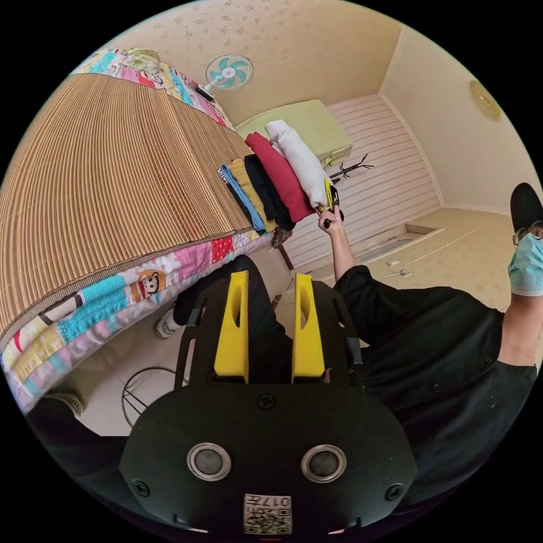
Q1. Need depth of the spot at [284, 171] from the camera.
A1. About 63.5 centimeters from the camera.

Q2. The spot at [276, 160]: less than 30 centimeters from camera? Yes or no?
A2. No.

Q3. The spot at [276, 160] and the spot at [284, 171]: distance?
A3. I'd say 6.4 centimeters.

